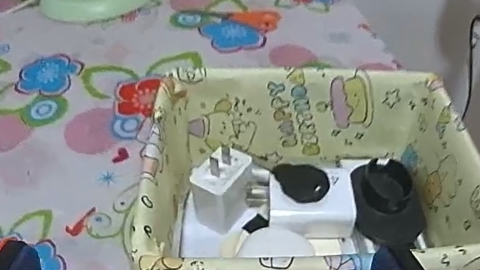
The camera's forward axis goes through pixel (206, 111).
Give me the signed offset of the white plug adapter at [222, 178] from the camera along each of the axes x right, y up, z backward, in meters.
(0.012, -0.036, -0.296)
